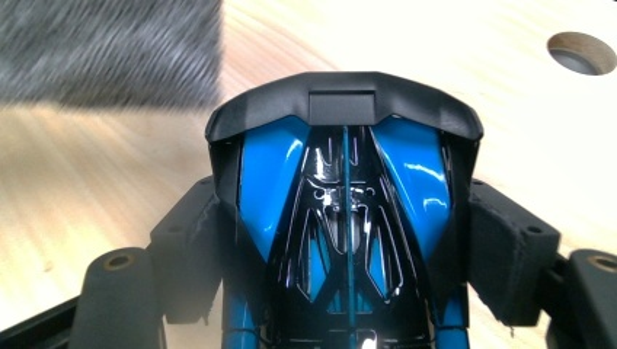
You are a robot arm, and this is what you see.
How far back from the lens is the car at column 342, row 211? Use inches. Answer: 3.0
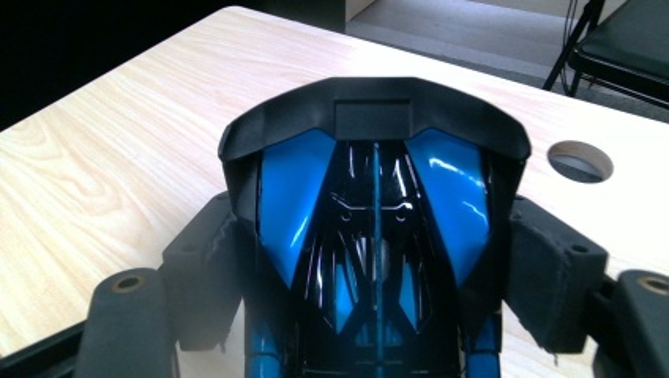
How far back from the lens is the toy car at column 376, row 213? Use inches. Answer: 3.0
